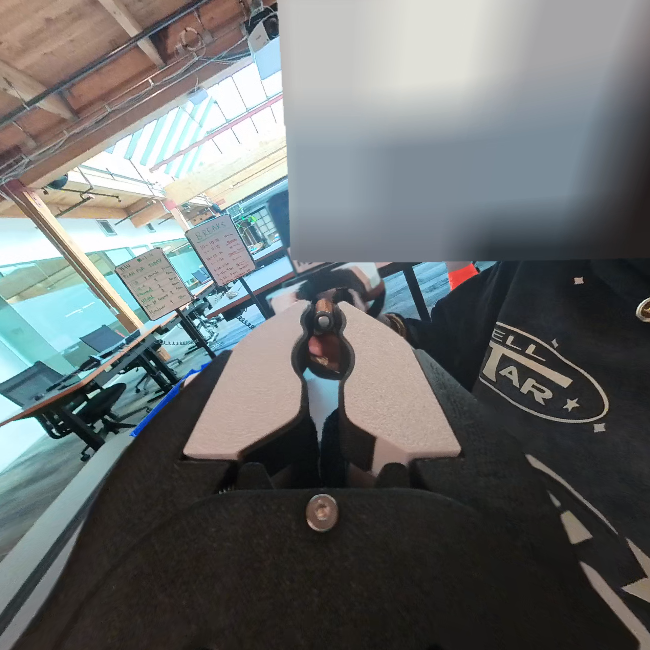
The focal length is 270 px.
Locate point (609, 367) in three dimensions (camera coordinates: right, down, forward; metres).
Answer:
(0.188, 0.028, 0.180)

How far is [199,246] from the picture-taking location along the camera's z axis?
56.06 inches

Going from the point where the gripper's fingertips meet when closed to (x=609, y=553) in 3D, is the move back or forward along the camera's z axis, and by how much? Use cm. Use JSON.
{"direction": "forward", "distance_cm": 2.3}

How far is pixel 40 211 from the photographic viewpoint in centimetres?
366.9

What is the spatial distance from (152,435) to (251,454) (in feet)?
0.09

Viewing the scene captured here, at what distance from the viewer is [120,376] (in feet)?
15.93

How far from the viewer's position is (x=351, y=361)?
3.61 inches

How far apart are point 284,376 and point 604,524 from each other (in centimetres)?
22.9

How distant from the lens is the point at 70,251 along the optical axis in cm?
387.5

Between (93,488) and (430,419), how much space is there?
85.9 centimetres

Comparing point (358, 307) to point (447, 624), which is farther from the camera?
point (358, 307)

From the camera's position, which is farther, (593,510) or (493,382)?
(493,382)

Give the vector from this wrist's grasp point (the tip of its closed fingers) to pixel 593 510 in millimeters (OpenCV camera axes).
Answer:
(173, 128, 31)

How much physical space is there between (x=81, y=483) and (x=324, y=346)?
34.04 inches

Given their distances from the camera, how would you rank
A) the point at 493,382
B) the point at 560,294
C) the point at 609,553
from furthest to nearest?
the point at 493,382
the point at 560,294
the point at 609,553

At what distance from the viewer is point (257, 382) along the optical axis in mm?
82

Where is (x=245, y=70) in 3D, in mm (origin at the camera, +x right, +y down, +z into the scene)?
(-1274, -4078, 4377)

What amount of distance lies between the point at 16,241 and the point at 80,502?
631.8cm

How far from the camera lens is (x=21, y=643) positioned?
0.129 feet

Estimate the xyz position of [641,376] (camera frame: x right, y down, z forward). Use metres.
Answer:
(0.190, 0.031, 0.164)

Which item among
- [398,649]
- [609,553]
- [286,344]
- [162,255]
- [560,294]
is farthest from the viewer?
[162,255]

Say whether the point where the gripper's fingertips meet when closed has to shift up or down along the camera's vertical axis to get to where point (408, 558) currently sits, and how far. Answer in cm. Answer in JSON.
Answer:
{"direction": "down", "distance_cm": 4.7}

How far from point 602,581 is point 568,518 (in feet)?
0.11

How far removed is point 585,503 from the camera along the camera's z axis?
17.9 cm

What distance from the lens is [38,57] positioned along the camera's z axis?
272.1 centimetres

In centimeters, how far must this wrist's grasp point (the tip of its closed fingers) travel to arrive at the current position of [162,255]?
160.9

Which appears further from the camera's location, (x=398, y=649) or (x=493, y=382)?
(x=493, y=382)
